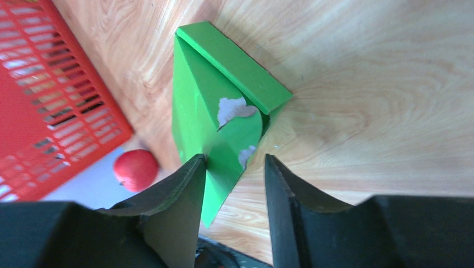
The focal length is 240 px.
[request] In a copy of this image mirrored top-to-bottom, is the red apple to the left or right of the green card at (229, 97)?
[reply] left
[request] In a selfie-style mirrored version of this photo, is the red apple on the left side?
[reply] no
[request] If the green card at (229, 97) were perfectly sharp in this shot, would any blur on the red apple come from it being in front of the focus or behind the focus?
[reply] behind the focus
[request] Suppose the wrist-camera picture is spun 180 degrees. Of the red apple or the green card at (229, 97), which ends up closer to the image's top?
[reply] the red apple
